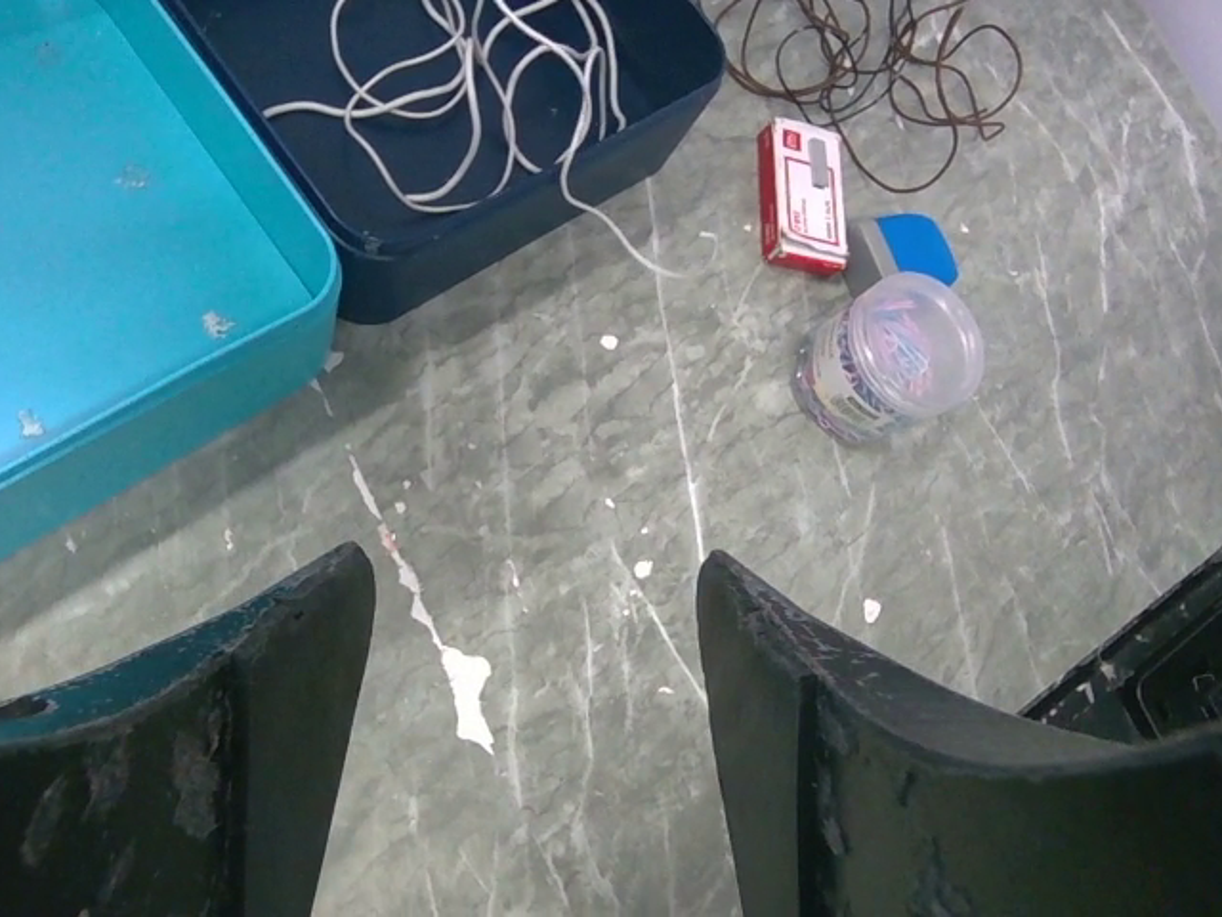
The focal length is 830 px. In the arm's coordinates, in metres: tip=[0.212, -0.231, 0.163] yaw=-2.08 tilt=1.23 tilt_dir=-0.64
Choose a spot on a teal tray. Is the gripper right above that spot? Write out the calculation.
Teal tray: pixel (48, 262)
Going straight down, the gripper lands at: (399, 642)
Offset right in the picture: about -0.129 m
Offset up in the picture: about 0.120 m
Picture right, in the arm's axes = (cos(yaw), sin(yaw)) = (cos(-2.08), sin(-2.08)) = (-0.487, -0.873)
Picture up, in the arm's axes = (-sin(yaw), cos(yaw)) = (0.873, -0.487)
Move = offset right * picture right + offset up * picture up = -0.129 * (-0.487, -0.873) + 0.120 * (0.873, -0.487) = (0.168, 0.054) m
Goal = tip + move = (0.212, -0.231) + (0.168, 0.054) = (0.380, -0.177) m
Length of the move = sqrt(0.168^2 + 0.054^2) = 0.176 m
Lined up (within 0.02 m)? 0.176 >= 0.02, so no
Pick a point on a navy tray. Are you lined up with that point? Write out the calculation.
Navy tray: pixel (409, 253)
Going straight down, the gripper lands at: (399, 642)
Offset right in the picture: about -0.013 m
Offset up in the picture: about 0.118 m
Picture right, in the arm's axes = (cos(yaw), sin(yaw)) = (cos(-2.08), sin(-2.08)) = (-0.487, -0.873)
Picture up, in the arm's axes = (-sin(yaw), cos(yaw)) = (0.873, -0.487)
Move = offset right * picture right + offset up * picture up = -0.013 * (-0.487, -0.873) + 0.118 * (0.873, -0.487) = (0.109, -0.046) m
Goal = tip + move = (0.212, -0.231) + (0.109, -0.046) = (0.321, -0.277) m
Length of the move = sqrt(0.109^2 + (-0.046)^2) = 0.118 m
Lined up (within 0.02 m)? 0.118 >= 0.02, so no
